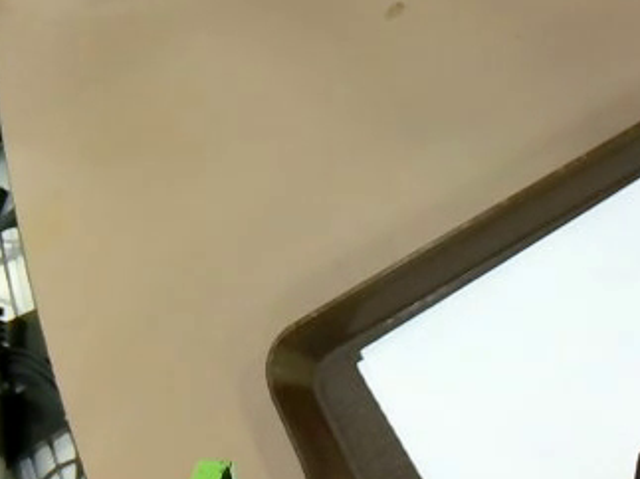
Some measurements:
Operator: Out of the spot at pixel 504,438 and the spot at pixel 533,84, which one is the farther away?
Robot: the spot at pixel 533,84
